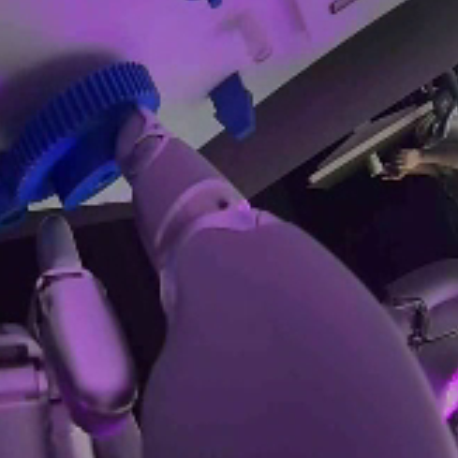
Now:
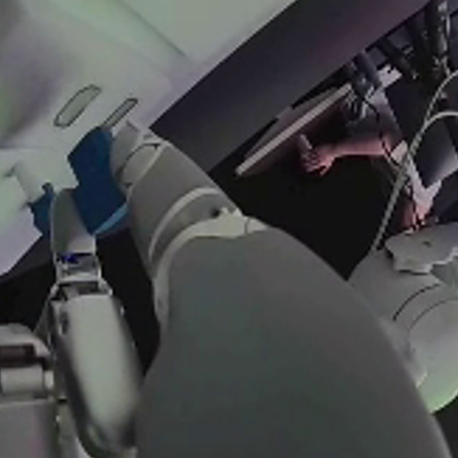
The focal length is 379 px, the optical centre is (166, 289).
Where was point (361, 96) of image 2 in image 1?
[442, 116]
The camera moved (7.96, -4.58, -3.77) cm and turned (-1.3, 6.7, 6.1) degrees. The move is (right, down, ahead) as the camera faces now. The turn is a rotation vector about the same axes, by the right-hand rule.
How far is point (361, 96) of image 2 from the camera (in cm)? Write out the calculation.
Match in image 1: (442, 116)
Lens distortion: too large to triangulate
Depth ≈ 127.3 cm
